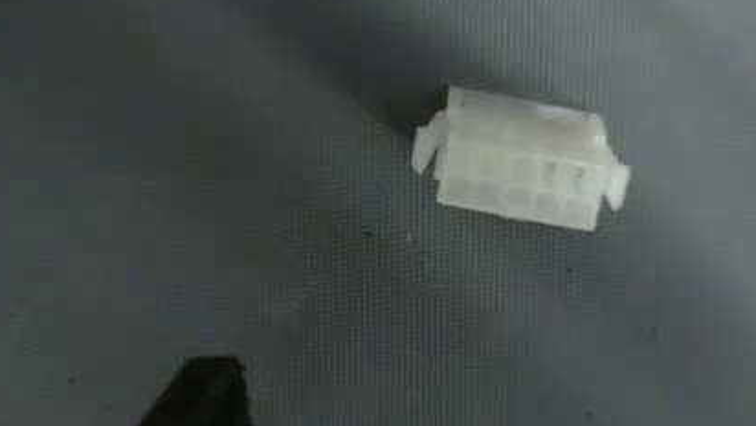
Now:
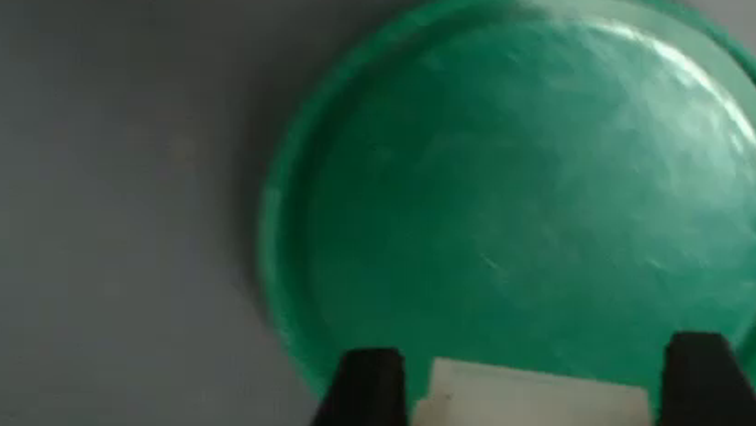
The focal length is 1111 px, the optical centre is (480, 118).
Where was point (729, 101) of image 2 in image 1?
out of view
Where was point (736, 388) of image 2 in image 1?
on the gripper
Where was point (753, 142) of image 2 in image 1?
out of view
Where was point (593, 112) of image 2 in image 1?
out of view
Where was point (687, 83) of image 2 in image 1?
out of view
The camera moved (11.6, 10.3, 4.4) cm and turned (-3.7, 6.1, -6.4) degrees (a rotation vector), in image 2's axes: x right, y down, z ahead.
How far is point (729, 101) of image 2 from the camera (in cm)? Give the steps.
Match in image 1: out of view, so can't triangulate
Depth ≈ 17.4 cm
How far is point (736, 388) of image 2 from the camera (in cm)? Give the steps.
Match in image 1: it moves with the camera, so can't triangulate
Depth ≈ 10.5 cm
